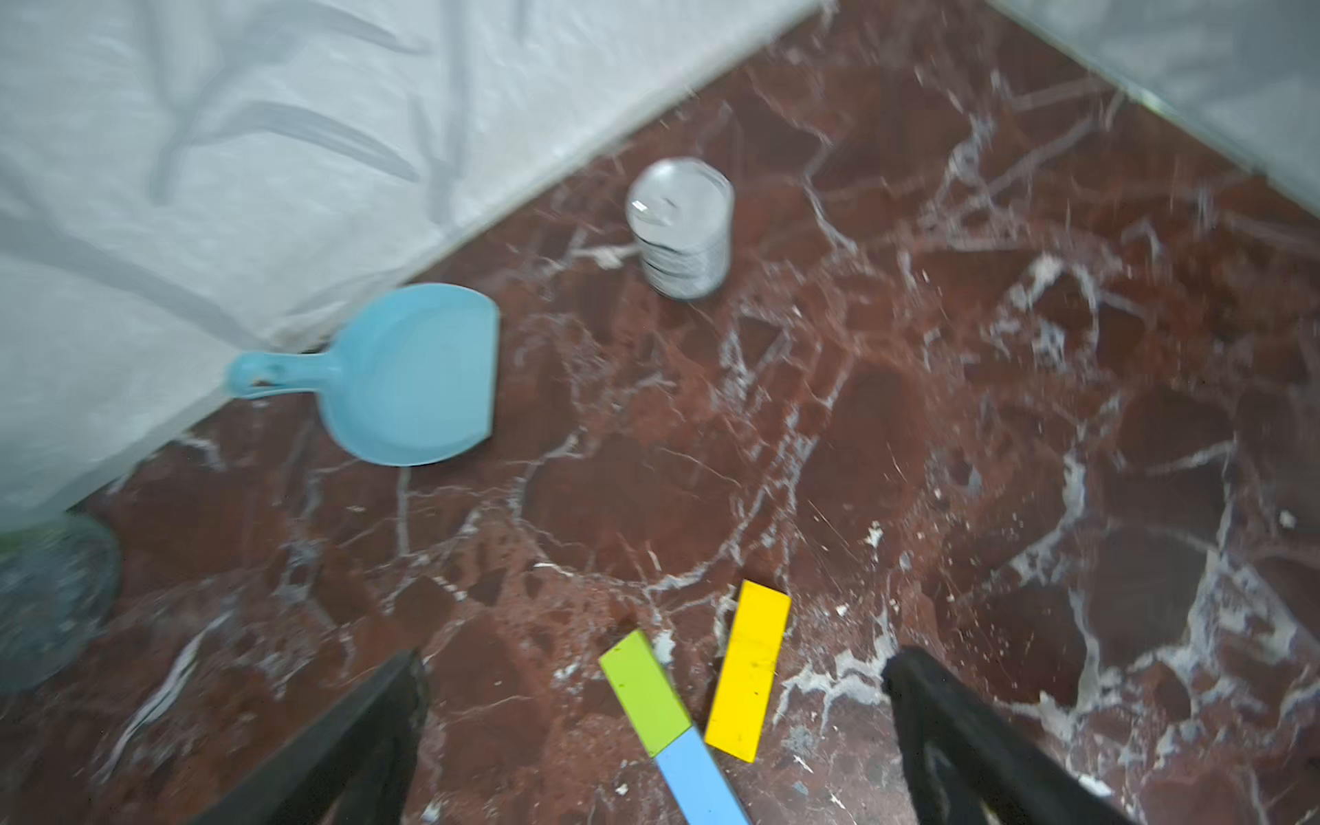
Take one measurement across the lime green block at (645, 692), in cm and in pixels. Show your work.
True size ≈ 3.2 cm
Opposite edges: (622, 705), (668, 680)
Size in the image = √((668 − 622)² + (705 − 680)²) = 52 px
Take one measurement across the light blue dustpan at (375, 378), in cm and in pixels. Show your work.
True size ≈ 13.1 cm
Opposite edges: (352, 322), (411, 465)
Size in the image = √((411 − 352)² + (465 − 322)²) = 155 px
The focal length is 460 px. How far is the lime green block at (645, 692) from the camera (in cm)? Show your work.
Distance = focal length × true size ÷ size in the image = 460 × 3.2 ÷ 52 = 28.3 cm
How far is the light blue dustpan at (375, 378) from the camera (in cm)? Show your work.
Distance = focal length × true size ÷ size in the image = 460 × 13.1 ÷ 155 = 38.9 cm
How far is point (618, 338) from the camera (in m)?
0.380
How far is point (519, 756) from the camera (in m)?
0.296
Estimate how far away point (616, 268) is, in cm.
40.1
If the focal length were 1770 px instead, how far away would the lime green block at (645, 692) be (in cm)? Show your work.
Distance = focal length × true size ÷ size in the image = 1770 × 3.2 ÷ 52 = 108.9 cm
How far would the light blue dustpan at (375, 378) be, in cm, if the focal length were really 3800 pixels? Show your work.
Distance = focal length × true size ÷ size in the image = 3800 × 13.1 ÷ 155 = 321.2 cm
